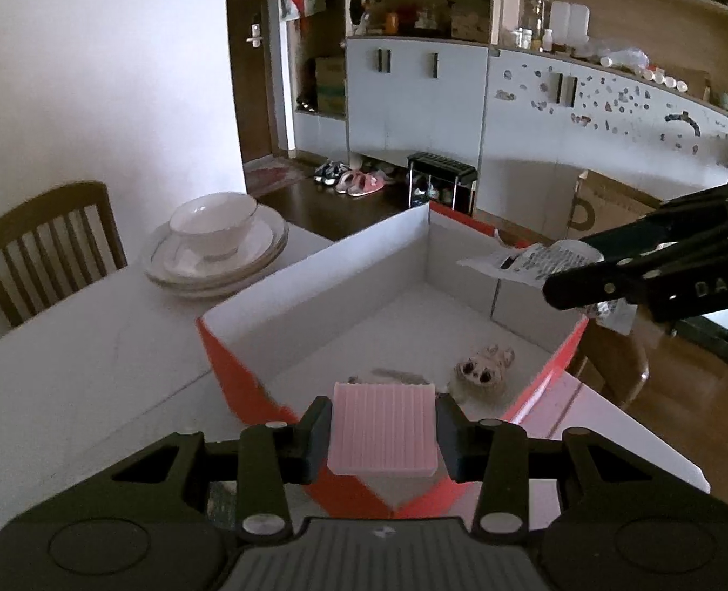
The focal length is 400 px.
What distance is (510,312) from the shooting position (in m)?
0.412

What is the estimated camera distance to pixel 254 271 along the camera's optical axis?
458 millimetres

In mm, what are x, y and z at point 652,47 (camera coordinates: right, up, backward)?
(1295, 1162, -1234)

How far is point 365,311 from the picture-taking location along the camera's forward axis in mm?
438

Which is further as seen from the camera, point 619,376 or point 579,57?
point 579,57

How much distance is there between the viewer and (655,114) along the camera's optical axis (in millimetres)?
1210

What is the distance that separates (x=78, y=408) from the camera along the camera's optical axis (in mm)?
343

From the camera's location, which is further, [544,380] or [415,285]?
[415,285]

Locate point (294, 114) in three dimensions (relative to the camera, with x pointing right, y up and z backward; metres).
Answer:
(-0.545, 1.390, -2.863)

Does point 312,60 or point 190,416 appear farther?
point 312,60

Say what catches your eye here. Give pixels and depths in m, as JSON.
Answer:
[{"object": "pink block", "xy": [383, 433], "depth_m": 0.148}]

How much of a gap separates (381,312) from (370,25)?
247.9 cm

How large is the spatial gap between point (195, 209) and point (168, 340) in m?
0.180

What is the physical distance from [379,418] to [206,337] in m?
0.186

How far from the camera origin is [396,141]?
2.302 metres

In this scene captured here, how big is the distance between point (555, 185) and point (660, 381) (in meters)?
1.005

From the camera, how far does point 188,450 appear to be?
84mm

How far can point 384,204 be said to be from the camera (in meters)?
2.387
